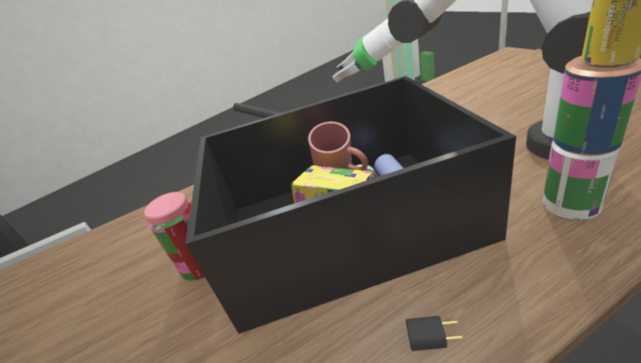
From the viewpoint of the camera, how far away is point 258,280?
429 mm

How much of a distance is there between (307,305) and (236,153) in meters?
0.32

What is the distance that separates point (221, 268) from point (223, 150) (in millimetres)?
292

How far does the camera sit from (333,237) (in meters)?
0.42

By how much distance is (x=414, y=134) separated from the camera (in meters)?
0.69

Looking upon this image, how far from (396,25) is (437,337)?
618 millimetres

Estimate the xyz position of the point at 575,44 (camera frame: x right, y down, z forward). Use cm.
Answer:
(38.2, -20.6, 51.9)

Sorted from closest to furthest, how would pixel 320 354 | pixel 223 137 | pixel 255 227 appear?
pixel 255 227, pixel 320 354, pixel 223 137

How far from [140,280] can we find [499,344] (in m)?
0.56

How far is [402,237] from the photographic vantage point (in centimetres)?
45.0

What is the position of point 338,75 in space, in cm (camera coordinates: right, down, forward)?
(4.4, -26.6, 86.6)

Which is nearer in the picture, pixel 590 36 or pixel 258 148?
pixel 590 36

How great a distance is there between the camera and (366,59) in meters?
0.80

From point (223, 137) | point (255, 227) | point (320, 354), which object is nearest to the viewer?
point (255, 227)

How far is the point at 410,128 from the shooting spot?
69.7cm

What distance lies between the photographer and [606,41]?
379 mm

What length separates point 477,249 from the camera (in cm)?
49.7

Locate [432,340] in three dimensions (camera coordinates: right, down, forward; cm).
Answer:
(12.5, 17.7, 38.6)

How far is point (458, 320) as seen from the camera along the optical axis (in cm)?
41.8

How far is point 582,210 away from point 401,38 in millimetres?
478

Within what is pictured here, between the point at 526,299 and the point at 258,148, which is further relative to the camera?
the point at 258,148

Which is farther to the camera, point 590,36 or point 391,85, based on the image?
point 391,85

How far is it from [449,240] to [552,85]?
345mm
